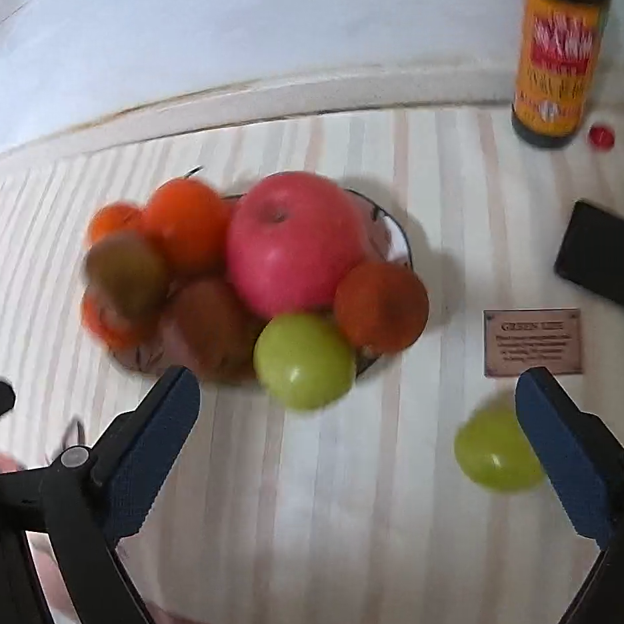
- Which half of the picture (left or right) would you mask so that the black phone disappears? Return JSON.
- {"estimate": "right"}
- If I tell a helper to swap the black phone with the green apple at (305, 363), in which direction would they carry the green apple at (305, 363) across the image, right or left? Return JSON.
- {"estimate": "right"}
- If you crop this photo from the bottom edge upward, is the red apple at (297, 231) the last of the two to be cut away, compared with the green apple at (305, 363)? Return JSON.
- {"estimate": "yes"}
